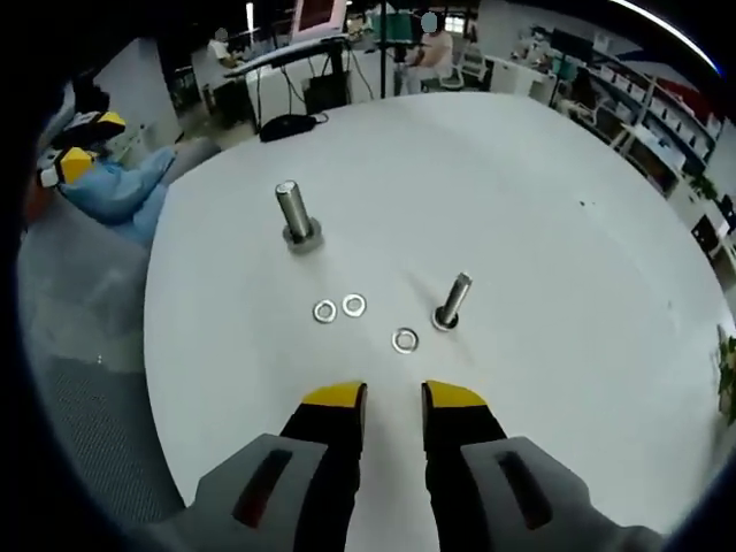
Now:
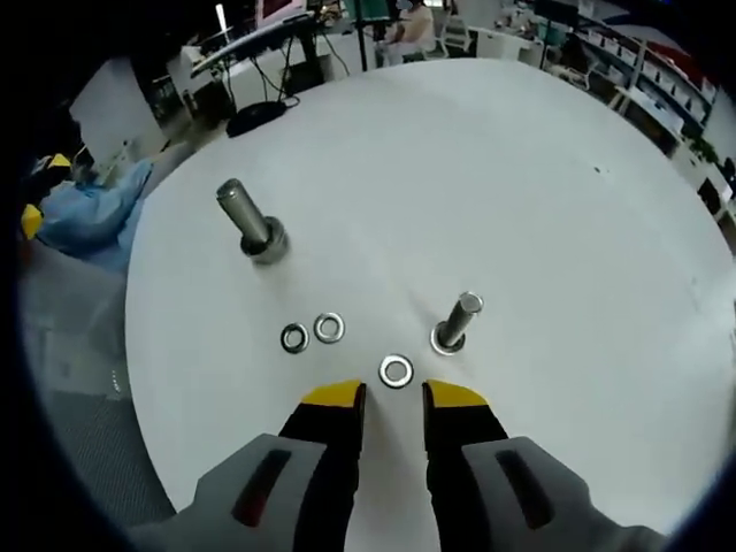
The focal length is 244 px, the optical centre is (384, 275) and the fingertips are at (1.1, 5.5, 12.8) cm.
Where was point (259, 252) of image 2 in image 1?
[299, 242]
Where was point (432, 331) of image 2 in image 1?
[433, 313]
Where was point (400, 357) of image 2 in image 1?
[408, 331]
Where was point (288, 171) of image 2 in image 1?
[320, 181]
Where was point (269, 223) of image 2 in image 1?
[310, 221]
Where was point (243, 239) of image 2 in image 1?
[287, 230]
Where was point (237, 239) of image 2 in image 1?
[280, 230]
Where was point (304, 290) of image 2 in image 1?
[335, 276]
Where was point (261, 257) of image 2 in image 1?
[299, 246]
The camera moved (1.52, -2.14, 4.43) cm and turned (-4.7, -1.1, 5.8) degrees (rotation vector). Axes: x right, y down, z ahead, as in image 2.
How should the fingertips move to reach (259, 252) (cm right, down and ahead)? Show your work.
Same point in image 1: (299, 242)
Lens distortion: too large to triangulate
Estimated depth ≈ 15.4 cm
Right of the camera ≈ -8.8 cm
Down from the camera ≈ -1.6 cm
From the fingertips = (right, down, depth) - fingertips = (-8.8, -1.6, 15.4) - (1.1, 5.5, 12.8) = (-9.9, -7.1, 2.6) cm
Between the fingers? no
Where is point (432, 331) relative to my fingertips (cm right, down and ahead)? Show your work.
Same point in image 1: (433, 313)
Lens distortion: small
Corrected for the turn = (433, 313) rotated by (4.7, 1.1, -5.8) degrees = (440, 288)
Parallax in y = 288 - 331 = -43 px
Pixels from centre = 288 - 275 = 13 px
Depth = (focal length * move down - pixels from centre * move ahead) / parallax = (244 * (-2.14) - 13 * 4.43) / (-43) = (-522.16 - 57.59) / (-43) = -579.75 / (-43) = 13.5 cm
Right of the camera ≈ 2.8 cm
Down from the camera ≈ 3.3 cm
From the fingertips = (right, down, depth) - fingertips = (2.8, 3.3, 13.5) - (1.1, 5.5, 12.8) = (1.7, -2.2, 0.7) cm
Between the fingers? no
